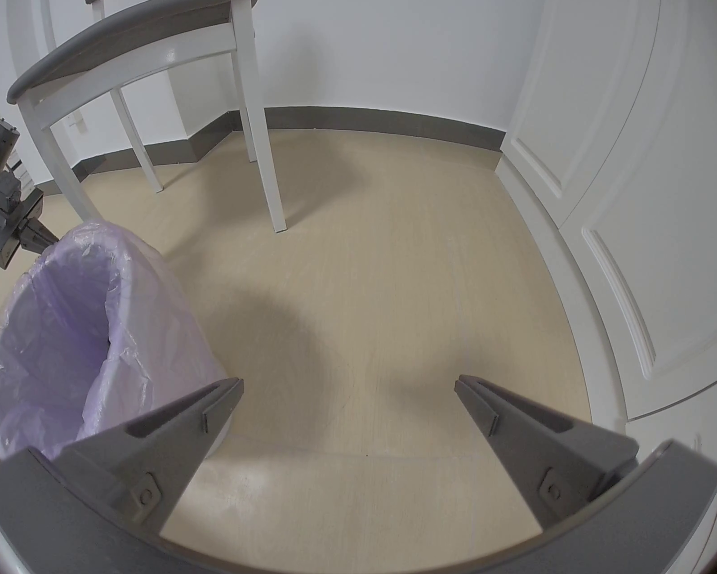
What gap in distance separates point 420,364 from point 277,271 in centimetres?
29.4

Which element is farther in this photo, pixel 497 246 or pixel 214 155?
pixel 214 155

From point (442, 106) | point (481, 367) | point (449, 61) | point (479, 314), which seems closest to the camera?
point (481, 367)

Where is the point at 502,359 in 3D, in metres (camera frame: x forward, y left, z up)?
(0.349, -0.240, -0.124)

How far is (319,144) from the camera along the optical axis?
0.71m

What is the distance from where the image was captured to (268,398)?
30.1 cm

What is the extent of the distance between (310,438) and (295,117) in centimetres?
101.0

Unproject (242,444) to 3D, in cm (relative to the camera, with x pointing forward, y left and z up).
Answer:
(26.2, 15.3, -21.7)

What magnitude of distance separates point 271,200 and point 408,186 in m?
0.38

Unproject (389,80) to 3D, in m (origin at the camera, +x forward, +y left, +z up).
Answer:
(0.636, -0.122, 0.725)

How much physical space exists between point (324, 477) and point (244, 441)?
0.383 ft

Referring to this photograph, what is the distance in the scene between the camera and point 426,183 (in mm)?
608

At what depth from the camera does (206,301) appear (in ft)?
1.22

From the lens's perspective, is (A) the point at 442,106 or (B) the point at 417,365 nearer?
(B) the point at 417,365

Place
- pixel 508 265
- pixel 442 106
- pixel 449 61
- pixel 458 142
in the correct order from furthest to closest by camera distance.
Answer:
1. pixel 458 142
2. pixel 442 106
3. pixel 449 61
4. pixel 508 265

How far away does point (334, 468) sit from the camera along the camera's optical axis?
25.9 centimetres

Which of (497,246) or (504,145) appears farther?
(504,145)

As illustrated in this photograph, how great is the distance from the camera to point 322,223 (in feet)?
1.62

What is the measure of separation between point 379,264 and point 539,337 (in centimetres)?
33.8

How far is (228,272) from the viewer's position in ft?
1.34

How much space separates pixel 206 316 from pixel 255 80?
1.248 feet

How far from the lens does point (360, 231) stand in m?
0.49

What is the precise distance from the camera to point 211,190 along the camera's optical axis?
551mm
